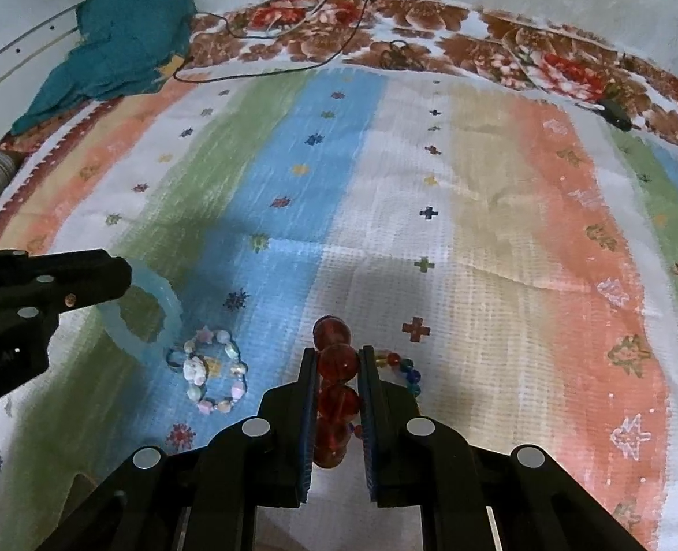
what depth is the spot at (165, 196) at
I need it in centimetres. About 35.7 centimetres.
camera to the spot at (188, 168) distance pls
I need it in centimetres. About 38.6 centimetres from the camera.
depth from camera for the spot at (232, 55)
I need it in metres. The camera is 0.613 metres from the spot at (232, 55).
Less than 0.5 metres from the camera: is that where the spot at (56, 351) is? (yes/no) Yes
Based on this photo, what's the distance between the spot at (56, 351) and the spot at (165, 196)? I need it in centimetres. I'd say 20.5 centimetres.
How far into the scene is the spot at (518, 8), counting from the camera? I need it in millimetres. Depth: 576 millimetres.
